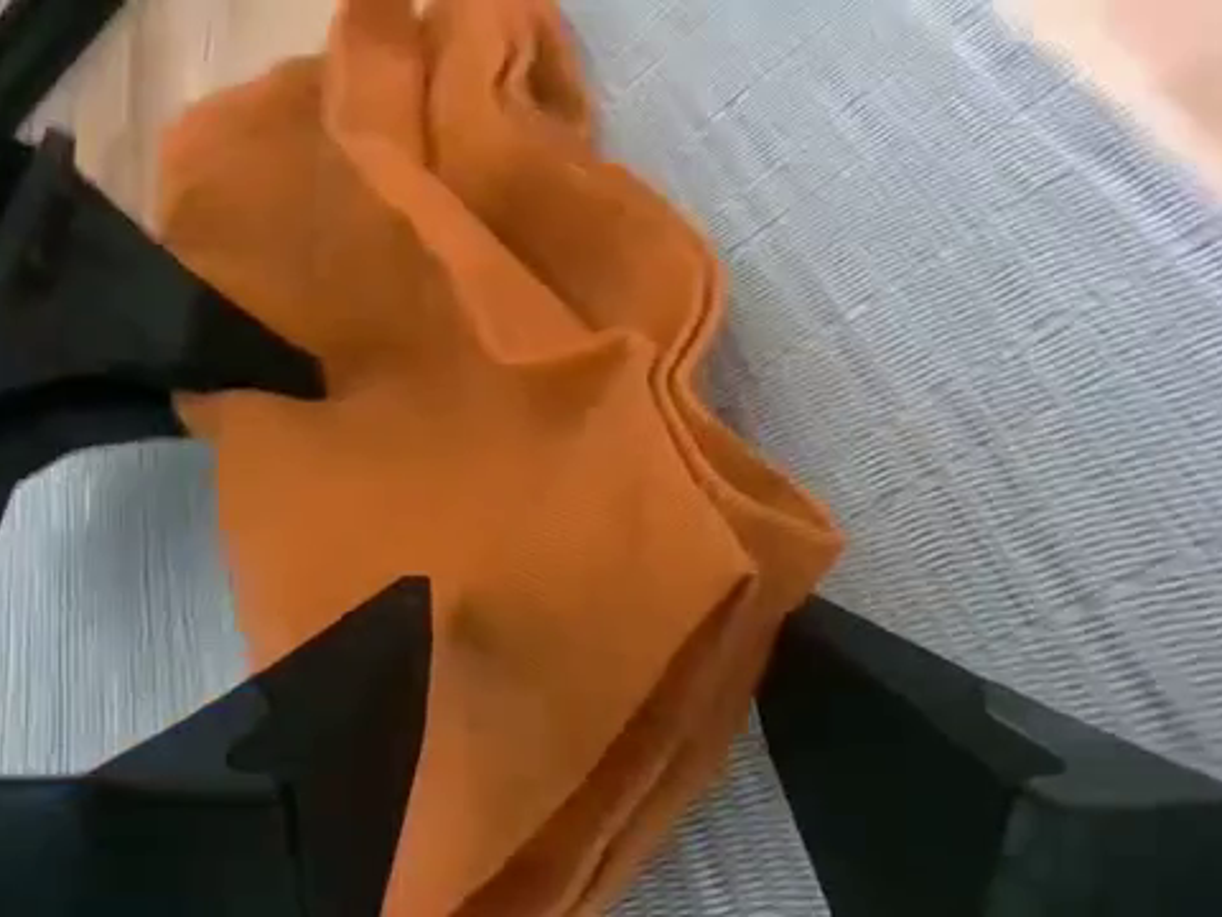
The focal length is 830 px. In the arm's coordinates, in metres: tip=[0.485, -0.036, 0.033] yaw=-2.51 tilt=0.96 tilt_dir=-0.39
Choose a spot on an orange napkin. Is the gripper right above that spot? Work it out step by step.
Orange napkin: at (393, 177)
Where the gripper would land: (616, 613)
Offset right in the picture ≈ -0.045 m
Offset up in the picture ≈ 0.098 m
Picture right, in the arm's axes = (cos(yaw), sin(yaw)) = (cos(-2.51), sin(-2.51)) = (-0.807, -0.590)
Picture up, in the arm's axes = (-sin(yaw), cos(yaw)) = (0.590, -0.807)
Move = offset right × picture right + offset up × picture up = -0.045 × (-0.807, -0.590) + 0.098 × (0.590, -0.807) = (0.094, -0.053) m
Target = tip + move = (0.485, -0.036) + (0.094, -0.053) = (0.579, -0.089) m
Length of the move = √(0.094² + (-0.053)²) = 0.108 m
Lined up (within 0.02 m)? 0.108 ≥ 0.02, so no
